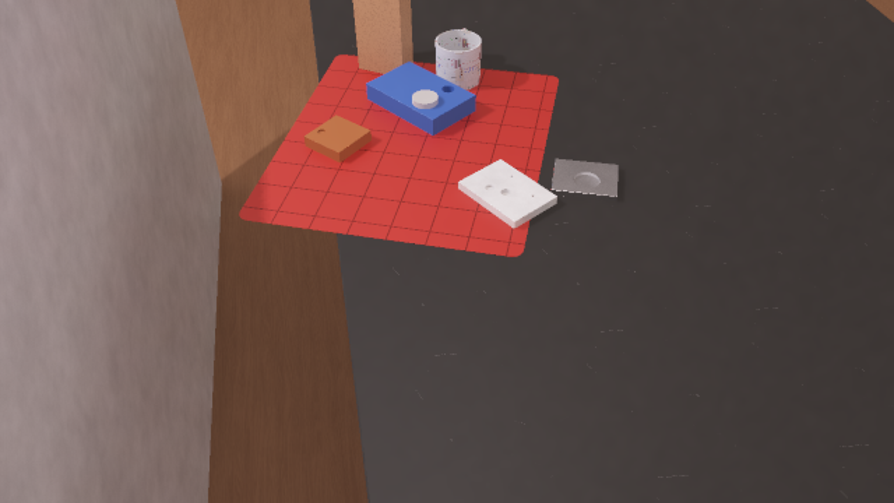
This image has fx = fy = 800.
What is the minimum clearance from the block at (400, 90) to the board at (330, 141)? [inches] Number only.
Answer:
2.9
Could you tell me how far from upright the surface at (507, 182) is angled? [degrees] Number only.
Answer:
89
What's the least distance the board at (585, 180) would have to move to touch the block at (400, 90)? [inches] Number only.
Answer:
7.2
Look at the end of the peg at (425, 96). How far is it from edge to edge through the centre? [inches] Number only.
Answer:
1.6
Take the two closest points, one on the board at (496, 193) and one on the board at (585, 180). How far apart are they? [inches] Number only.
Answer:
0.3
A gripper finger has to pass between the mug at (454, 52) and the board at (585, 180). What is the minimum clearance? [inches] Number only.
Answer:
9.6
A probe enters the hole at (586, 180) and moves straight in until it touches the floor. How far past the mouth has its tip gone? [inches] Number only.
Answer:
0.2
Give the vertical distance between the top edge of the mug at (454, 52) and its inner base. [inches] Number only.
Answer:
2.8
